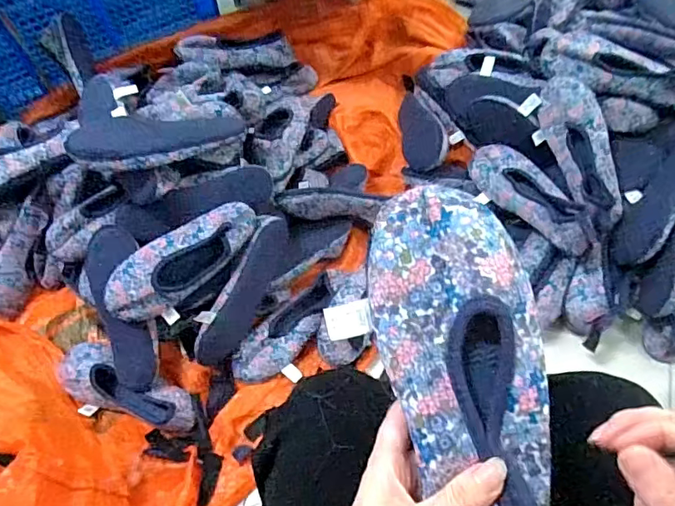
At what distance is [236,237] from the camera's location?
801 millimetres

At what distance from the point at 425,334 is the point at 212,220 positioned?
565mm

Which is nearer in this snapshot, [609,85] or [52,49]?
[609,85]

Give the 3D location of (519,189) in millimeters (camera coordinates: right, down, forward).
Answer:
(314, -110, 902)

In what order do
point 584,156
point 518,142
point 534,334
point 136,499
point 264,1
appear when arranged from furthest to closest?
point 264,1
point 518,142
point 584,156
point 136,499
point 534,334

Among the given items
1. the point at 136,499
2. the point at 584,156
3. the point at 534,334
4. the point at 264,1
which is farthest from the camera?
the point at 264,1

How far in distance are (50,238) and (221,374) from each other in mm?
356

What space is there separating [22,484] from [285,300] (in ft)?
1.473

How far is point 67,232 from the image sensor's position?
0.851 metres

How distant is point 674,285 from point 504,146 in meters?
0.352

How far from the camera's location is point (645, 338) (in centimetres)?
87.1

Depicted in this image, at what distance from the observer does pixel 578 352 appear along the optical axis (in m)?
0.882

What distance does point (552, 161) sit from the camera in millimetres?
923

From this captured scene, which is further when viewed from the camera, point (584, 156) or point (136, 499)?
point (584, 156)

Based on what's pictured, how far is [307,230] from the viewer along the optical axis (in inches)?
36.14

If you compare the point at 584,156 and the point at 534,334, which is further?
the point at 584,156

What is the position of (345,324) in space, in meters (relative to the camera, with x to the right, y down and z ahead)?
(0.005, 0.044, 0.323)

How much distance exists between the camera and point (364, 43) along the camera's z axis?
3.985 feet

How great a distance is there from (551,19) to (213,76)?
69.4cm

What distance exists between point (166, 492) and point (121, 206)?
0.456m

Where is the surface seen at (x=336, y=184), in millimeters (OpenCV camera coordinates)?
(-2, -136, 1037)

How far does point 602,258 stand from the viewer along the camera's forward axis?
0.870m

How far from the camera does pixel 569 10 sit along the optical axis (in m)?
1.054
